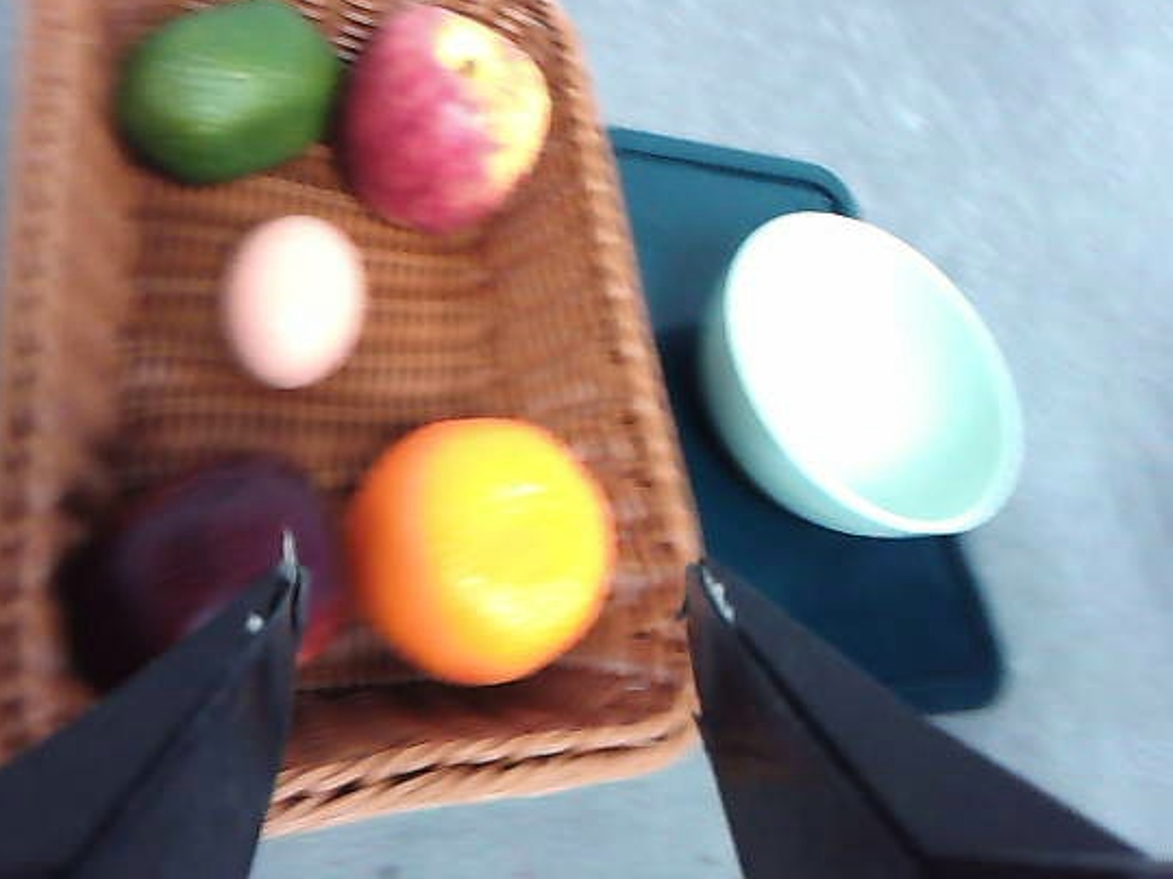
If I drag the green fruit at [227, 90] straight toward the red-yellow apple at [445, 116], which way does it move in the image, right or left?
right
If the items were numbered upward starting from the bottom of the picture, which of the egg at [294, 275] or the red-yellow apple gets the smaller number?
the egg
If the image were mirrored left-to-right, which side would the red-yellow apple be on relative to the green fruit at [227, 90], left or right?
left
